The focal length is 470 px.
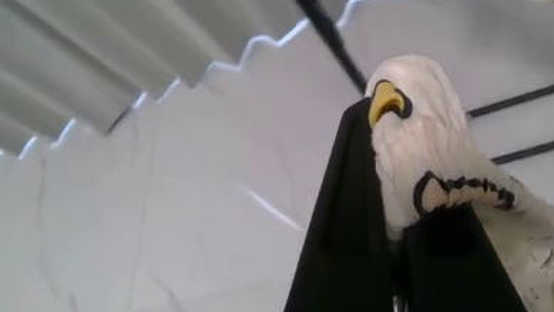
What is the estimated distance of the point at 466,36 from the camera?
1177 mm

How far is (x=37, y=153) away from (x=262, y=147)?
101.1 centimetres

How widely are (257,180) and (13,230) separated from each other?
967 mm

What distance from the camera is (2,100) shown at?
171.8cm

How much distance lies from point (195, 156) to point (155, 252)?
304mm

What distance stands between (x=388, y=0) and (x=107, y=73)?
0.962m

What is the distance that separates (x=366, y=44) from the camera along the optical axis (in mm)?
1335

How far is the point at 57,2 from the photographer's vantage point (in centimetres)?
137.1

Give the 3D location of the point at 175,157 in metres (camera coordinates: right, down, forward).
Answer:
(-0.311, 0.002, 1.519)

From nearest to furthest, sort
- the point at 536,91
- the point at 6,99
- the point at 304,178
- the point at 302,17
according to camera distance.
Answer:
the point at 536,91, the point at 304,178, the point at 302,17, the point at 6,99

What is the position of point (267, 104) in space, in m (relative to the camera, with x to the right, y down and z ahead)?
(-0.024, -0.158, 1.428)

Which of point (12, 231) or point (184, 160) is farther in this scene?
point (12, 231)

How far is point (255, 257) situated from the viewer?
1213 mm

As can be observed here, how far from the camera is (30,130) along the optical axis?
1845 millimetres

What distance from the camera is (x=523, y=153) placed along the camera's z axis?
38.26 inches

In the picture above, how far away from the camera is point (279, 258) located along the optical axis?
3.855ft

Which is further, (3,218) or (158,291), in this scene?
(3,218)

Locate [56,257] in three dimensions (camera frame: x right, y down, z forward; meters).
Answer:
(-0.684, 0.315, 1.575)

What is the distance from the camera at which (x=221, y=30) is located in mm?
1479

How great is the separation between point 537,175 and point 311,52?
76.6 cm

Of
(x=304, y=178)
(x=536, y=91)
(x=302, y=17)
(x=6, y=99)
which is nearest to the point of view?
(x=536, y=91)

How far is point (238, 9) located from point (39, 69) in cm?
69.0
